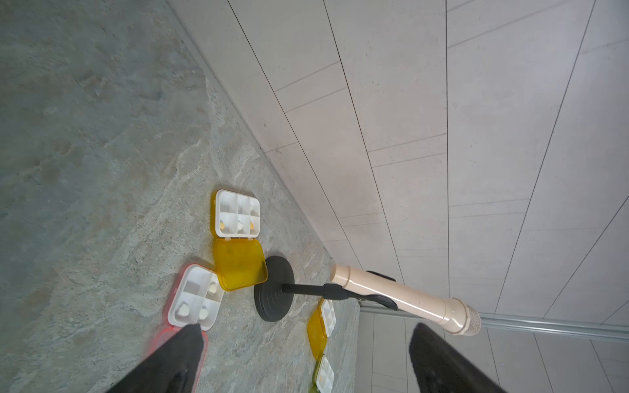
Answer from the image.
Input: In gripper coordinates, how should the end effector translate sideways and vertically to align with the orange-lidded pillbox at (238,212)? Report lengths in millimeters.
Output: In the gripper's own frame, pointing the fingers straight at the orange-lidded pillbox at (238,212) calls for a shift of 102 mm left and 70 mm down.
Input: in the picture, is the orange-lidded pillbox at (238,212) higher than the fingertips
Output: Yes.
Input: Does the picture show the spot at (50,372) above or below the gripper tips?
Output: In the picture, the spot at (50,372) is below the gripper tips.
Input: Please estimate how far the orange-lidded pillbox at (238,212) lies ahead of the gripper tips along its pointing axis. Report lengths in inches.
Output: Along the gripper's pointing direction, the orange-lidded pillbox at (238,212) lies ahead of the fingertips by 9.1 in.
